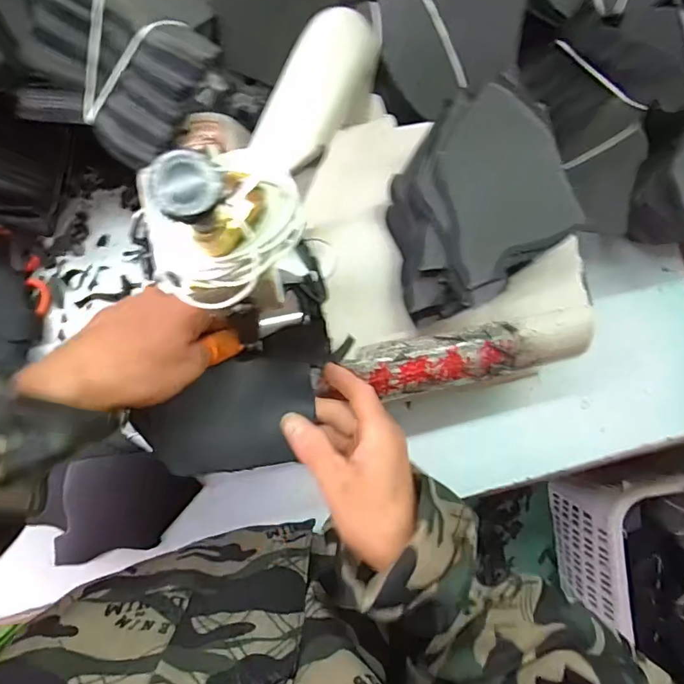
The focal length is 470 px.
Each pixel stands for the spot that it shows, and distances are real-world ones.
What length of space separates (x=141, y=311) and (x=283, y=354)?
13.1 centimetres

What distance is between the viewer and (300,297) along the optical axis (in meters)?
0.37

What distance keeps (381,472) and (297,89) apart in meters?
0.23

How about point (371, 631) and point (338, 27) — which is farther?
point (371, 631)

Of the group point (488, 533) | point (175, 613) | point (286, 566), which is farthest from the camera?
point (488, 533)

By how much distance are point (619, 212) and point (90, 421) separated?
49.7cm

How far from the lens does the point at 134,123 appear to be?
0.36 metres

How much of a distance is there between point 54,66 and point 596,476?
123.0 cm

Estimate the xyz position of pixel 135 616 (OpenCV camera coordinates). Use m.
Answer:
(-0.137, 0.183, 0.314)

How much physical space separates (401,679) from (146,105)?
44.8cm

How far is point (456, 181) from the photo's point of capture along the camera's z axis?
336mm

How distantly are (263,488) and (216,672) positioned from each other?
0.673 feet

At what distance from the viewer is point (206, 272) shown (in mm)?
198

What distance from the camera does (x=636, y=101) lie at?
0.41m

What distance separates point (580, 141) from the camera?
41.0cm

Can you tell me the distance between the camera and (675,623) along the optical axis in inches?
47.32

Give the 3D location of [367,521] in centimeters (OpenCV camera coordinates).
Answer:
(1.6, 11.0, 28.8)

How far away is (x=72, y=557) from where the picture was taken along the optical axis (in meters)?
0.47

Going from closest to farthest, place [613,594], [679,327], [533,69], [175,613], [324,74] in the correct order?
[324,74]
[175,613]
[533,69]
[679,327]
[613,594]

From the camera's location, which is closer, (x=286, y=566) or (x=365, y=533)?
(x=365, y=533)

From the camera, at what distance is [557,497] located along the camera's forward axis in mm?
1268

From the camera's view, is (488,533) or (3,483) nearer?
(3,483)

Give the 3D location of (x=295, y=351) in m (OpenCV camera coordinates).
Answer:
(-0.039, 0.008, 0.391)
